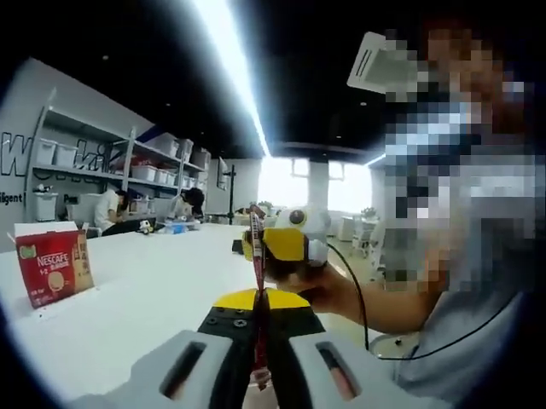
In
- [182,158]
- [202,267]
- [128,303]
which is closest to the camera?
[128,303]

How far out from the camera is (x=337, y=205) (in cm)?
492.4

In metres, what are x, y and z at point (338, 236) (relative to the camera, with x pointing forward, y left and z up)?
(4.815, -2.037, -0.855)

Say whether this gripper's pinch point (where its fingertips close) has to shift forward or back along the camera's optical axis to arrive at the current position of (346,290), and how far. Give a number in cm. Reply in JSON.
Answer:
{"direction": "forward", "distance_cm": 10.0}

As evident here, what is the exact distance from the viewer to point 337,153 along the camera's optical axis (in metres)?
4.984

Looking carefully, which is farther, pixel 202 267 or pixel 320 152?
pixel 320 152

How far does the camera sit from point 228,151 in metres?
5.305

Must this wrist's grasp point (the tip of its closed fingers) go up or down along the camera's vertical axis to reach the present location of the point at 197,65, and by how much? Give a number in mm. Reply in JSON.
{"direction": "up", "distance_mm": 1799}

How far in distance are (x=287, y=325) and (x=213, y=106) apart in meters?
3.294

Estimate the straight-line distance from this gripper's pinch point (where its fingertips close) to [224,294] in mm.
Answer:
404

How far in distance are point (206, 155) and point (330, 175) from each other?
356.9 cm

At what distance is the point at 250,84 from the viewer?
6.968ft

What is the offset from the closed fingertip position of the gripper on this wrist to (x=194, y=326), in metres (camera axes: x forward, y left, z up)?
(0.165, 0.146, -0.199)

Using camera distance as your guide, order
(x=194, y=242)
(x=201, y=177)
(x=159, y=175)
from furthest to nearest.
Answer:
(x=201, y=177) → (x=159, y=175) → (x=194, y=242)

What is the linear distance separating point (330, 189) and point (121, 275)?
16.989ft

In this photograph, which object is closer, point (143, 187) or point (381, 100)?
point (381, 100)

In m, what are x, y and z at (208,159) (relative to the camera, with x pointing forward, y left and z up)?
(4.780, 1.644, 1.319)

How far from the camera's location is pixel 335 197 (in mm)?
4949

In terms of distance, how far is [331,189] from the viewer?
498.2 cm

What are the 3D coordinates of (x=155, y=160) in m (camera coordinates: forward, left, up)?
(3.053, 2.243, 0.927)

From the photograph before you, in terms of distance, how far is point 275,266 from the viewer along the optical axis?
0.215 metres

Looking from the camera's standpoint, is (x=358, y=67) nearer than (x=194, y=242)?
No

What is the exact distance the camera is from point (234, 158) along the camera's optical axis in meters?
5.309

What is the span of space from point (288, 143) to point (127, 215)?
13.070 ft

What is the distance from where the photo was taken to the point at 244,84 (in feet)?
6.337

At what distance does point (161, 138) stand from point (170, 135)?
12.85 inches

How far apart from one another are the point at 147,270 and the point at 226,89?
258.9cm
